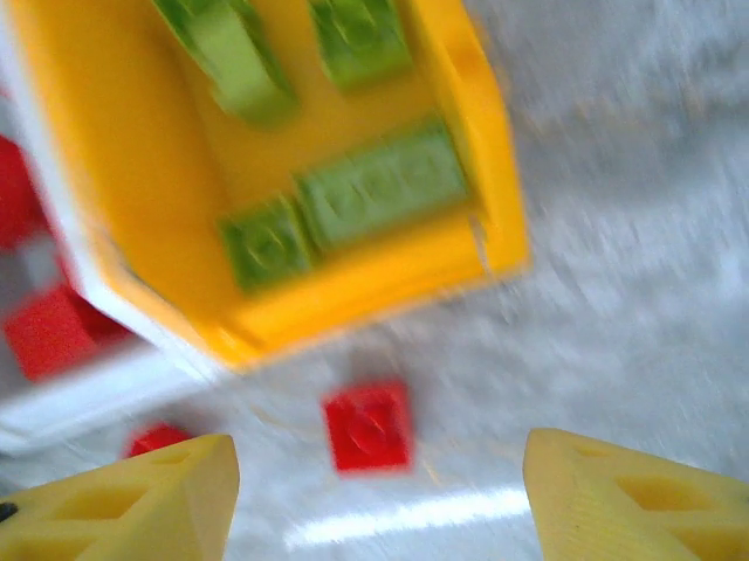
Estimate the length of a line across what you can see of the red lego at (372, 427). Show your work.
Physical size: about 3.4 cm
Endpoints: (326, 432), (411, 423)
Size in the image = sqrt((411 - 326)^2 + (432 - 423)^2) = 85 px
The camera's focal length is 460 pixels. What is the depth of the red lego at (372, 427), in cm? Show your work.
Depth = focal length * physical size / size in the image = 460 * 3.4 / 85 = 18.4 cm
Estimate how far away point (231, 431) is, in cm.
21.8
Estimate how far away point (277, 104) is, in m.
0.19
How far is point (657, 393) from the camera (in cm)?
17.7
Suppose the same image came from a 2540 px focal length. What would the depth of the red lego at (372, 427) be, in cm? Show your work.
Depth = focal length * physical size / size in the image = 2540 * 3.4 / 85 = 101.6 cm
